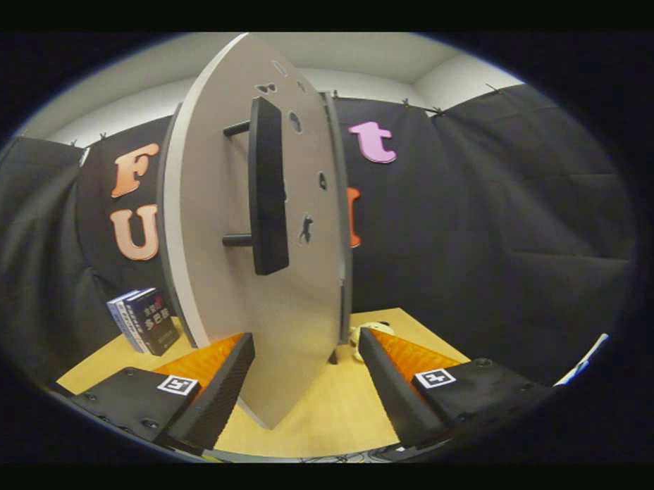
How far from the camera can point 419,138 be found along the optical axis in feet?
3.075

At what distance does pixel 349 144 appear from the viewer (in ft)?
3.028

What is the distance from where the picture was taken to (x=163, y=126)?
0.723 meters

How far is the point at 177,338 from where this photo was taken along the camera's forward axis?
0.630m

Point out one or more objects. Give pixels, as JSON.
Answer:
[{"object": "wooden counter", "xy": [332, 417]}, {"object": "swung-out cabinet door", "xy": [240, 227]}]

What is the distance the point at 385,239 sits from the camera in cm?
95.3

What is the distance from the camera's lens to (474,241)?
948 millimetres

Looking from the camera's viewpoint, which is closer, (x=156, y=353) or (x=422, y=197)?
(x=156, y=353)

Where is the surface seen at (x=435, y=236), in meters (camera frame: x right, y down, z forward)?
(0.486, -0.050, 0.958)

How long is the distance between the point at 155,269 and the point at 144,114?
1.030 metres

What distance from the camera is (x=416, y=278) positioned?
97.4 centimetres

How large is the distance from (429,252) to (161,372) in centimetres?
104.2

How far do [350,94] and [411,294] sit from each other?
4.002ft

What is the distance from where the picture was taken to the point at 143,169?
727 mm

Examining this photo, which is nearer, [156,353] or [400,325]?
[156,353]

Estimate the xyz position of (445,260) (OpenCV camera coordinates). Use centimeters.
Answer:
(54.3, 7.1, 96.0)

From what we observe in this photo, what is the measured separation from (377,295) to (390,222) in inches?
14.22

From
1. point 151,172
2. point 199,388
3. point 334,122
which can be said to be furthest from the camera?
point 151,172
